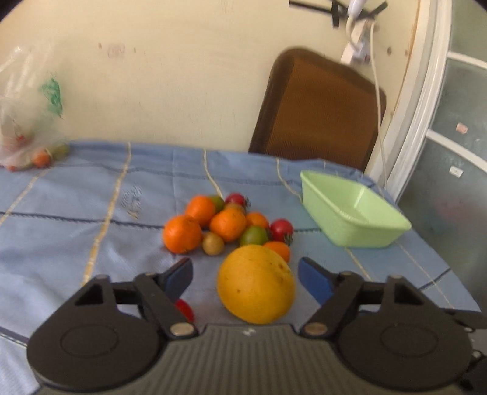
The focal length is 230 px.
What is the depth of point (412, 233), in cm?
42.4
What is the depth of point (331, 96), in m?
0.46
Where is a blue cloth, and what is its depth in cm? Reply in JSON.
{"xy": [60, 194], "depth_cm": 22.8}
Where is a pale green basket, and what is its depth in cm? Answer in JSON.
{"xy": [349, 202], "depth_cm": 43.4}
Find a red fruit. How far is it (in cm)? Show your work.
Location: (281, 228)
Endpoints: (270, 226), (292, 233)
Size in pixels = √((292 - 270)² + (233 - 226)²) = 23 px
True size ≈ 2.8 cm
Depth = focal length × true size / size in pixels = 230 × 2.8 / 23 = 28.0 cm
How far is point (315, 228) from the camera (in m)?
0.33
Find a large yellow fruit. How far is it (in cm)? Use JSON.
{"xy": [256, 287], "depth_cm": 13.5}
